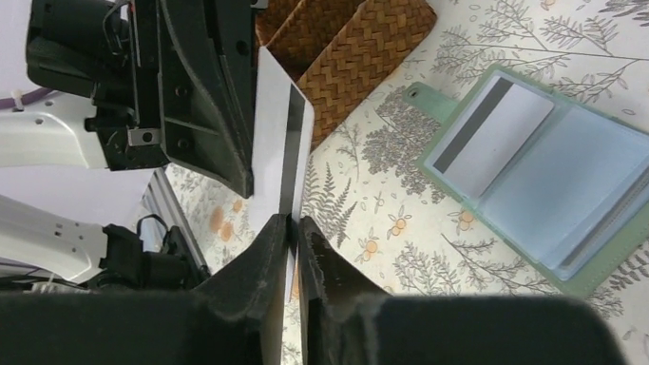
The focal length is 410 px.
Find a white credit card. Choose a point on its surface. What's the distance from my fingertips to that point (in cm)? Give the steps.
Where the fingertips would meet: pixel (292, 222), depth ≈ 14.9 cm
White credit card: pixel (507, 110), depth ≈ 30.7 cm
Ahead = object depth - fingertip depth = 30.7 - 14.9 = 15.8 cm
Right of the fingertips ≈ 16.1 cm
Down from the fingertips ≈ -6.4 cm
Distance = √(ahead² + right² + down²) = √(15.8² + 16.1² + (-6.4)²) = 23.4 cm
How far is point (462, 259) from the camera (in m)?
0.309
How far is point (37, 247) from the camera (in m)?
0.451
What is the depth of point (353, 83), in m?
0.414
